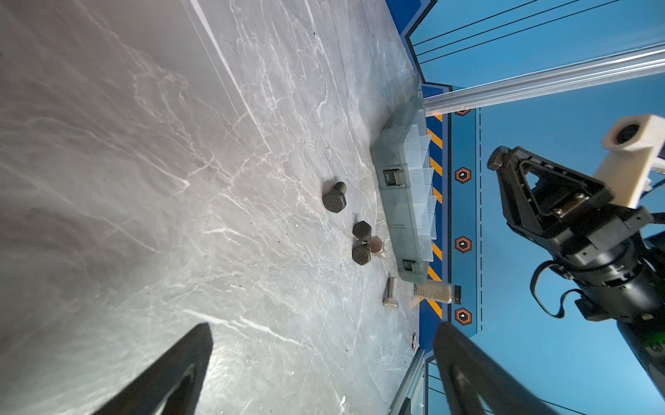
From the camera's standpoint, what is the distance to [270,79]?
184 millimetres

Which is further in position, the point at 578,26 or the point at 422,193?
the point at 578,26

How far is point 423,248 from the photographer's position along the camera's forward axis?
0.438m

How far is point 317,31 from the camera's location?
0.782ft

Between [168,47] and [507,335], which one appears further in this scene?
[507,335]

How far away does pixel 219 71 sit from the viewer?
148 millimetres

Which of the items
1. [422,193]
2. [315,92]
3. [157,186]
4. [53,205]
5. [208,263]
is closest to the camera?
[53,205]

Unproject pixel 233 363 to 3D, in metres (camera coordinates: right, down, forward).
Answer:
(-0.061, 0.101, 0.157)

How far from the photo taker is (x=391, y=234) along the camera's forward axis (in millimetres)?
433

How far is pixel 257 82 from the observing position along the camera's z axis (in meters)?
0.174

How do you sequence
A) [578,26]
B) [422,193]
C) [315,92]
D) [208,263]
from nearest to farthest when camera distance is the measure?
[208,263] → [315,92] → [422,193] → [578,26]

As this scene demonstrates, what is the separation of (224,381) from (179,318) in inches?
2.22

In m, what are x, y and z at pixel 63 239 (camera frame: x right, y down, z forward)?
(-0.103, 0.013, 0.092)

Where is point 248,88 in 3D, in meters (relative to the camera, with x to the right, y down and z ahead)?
(-0.054, -0.077, 0.167)

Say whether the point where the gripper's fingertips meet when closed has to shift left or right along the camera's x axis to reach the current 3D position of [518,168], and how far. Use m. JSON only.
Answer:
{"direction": "right", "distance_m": 0.194}

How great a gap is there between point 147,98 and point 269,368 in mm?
189

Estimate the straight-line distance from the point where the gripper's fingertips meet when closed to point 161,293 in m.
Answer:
0.088

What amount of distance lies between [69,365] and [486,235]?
81.4cm

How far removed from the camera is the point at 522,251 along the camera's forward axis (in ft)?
2.062

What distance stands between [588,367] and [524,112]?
0.610 meters

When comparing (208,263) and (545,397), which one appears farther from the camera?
(545,397)

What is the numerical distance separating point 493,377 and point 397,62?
532 millimetres

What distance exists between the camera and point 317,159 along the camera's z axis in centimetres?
23.8

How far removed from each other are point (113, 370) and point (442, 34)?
2.197 feet

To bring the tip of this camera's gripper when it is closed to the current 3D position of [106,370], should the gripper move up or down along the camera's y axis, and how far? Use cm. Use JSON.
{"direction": "down", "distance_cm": 1.9}

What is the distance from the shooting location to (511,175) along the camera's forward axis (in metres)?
0.235

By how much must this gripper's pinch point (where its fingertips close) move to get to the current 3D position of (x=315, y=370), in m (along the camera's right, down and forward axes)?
(-0.008, 0.108, 0.143)
